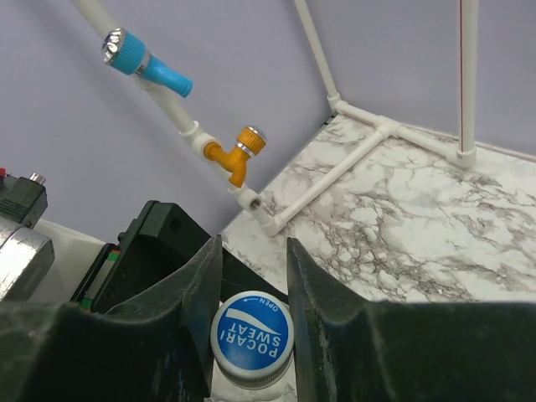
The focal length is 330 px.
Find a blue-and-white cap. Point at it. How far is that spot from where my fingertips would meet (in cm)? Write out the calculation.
Where the fingertips would meet: pixel (257, 246), depth ≈ 14.9 cm
Blue-and-white cap: pixel (252, 336), depth ≈ 10.5 cm
Ahead = object depth - fingertip depth = 10.5 - 14.9 = -4.4 cm
Right of the fingertips ≈ 0.0 cm
Down from the fingertips ≈ 2.3 cm
Straight-line distance = sqrt(ahead^2 + right^2 + down^2) = sqrt((-4.4)^2 + 0.0^2 + 2.3^2) = 5.0 cm
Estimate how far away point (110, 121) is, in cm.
58.3
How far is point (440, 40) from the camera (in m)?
0.552
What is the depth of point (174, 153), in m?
0.686
